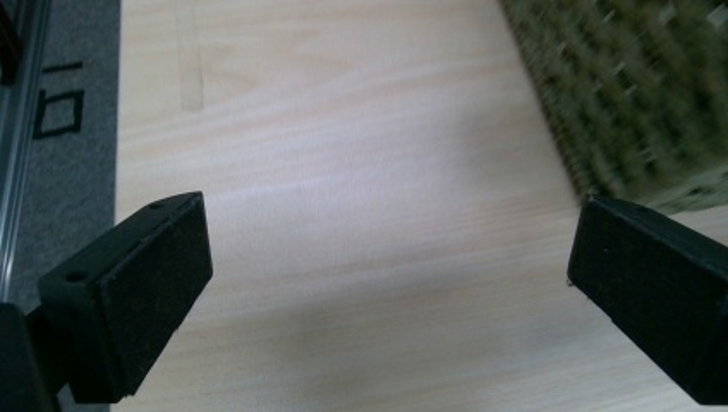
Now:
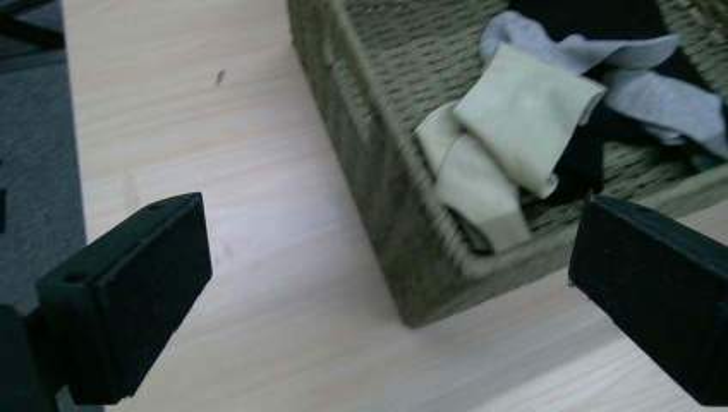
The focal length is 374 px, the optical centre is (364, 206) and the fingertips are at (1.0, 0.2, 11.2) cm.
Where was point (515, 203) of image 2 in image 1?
out of view
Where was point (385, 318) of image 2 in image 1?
[555, 204]
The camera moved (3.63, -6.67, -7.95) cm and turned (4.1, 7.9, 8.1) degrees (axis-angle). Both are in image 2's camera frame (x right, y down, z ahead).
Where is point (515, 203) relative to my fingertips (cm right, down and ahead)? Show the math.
In image 1: out of view, so can't triangulate
Estimated depth ≈ 24.0 cm
Right of the camera = (x - centre x) · depth / focal length = (515 - 364) · 24.0 / 374 = 9.7 cm
Down from the camera = (y - centre y) · depth / focal length = (203 - 206) · 24.0 / 374 = -0.2 cm
Offset = (right, down, depth) - fingertips = (9.7, -0.2, 24.0) - (1.0, 0.2, 11.2) = (8.7, -0.4, 12.8) cm
Would the fingertips close on that exact spot? no
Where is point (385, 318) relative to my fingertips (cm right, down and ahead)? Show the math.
In image 1: (555, 204)
Lens distortion: small
Corrected for the turn = (555, 204) rotated by (-4.1, -7.9, -8.1) degrees = (494, 208)
Parallax in y = 208 - 318 = -110 px
Pixels from centre = 208 - 206 = 2 px
Depth = (focal length · move down - pixels from centre · move ahead) / parallax = (374 · (-6.67) - 2 · (-7.95)) / (-110) = (-2494.58 - (-15.9)) / (-110) = -2478.68 / (-110) = 22.5 cm
Right of the camera = (x - centre x) · depth / focal length = (385 - 364) · 22.5 / 374 = 1.3 cm
Down from the camera = (y - centre y) · depth / focal length = (318 - 206) · 22.5 / 374 = 6.7 cm
Offset = (right, down, depth) - fingertips = (1.3, 6.7, 22.5) - (1.0, 0.2, 11.2) = (0.3, 6.5, 11.3) cm
Would the fingertips close on that exact spot? no
